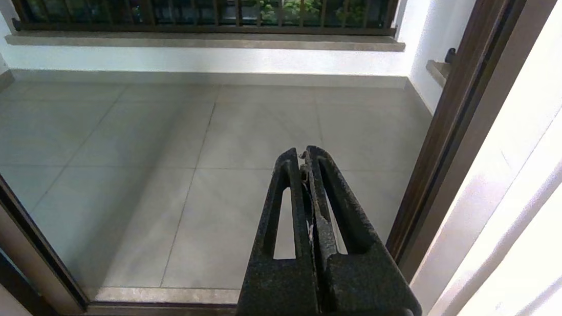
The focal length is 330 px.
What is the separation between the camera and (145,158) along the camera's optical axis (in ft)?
4.792

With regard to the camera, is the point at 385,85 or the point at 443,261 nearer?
the point at 443,261

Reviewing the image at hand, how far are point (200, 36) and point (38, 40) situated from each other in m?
1.006

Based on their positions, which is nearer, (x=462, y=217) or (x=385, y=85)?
(x=462, y=217)

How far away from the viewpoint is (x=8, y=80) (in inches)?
78.73

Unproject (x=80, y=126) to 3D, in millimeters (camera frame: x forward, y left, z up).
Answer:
(1619, 1006, 159)

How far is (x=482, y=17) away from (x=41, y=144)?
70.03 inches

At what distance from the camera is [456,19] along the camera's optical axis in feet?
5.133

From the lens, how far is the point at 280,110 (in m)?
1.679

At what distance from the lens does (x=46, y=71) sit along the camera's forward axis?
1961 mm

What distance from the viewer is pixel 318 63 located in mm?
1991

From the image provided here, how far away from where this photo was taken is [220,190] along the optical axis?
1320 mm

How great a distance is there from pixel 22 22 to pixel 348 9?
2037 millimetres

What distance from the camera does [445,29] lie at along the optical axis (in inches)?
64.59

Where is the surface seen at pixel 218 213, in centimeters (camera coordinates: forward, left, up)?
(124.6, 24.1, -21.5)

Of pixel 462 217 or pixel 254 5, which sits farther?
pixel 254 5

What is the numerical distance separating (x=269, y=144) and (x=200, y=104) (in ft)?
1.621
